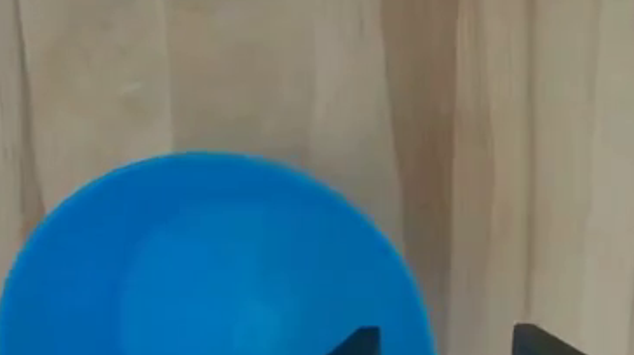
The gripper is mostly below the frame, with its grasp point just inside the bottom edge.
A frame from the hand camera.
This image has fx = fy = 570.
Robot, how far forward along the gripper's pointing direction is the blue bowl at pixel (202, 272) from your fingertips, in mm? Something like 81 millimeters.
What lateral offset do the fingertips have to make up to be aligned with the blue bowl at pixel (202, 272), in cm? Around 7.7 centimeters to the left.
